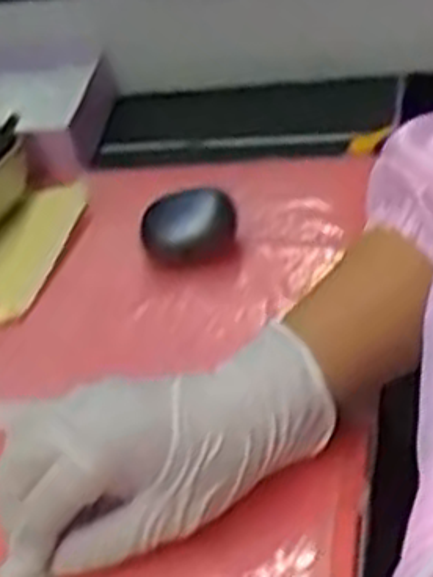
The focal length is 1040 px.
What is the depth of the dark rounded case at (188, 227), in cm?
60.4
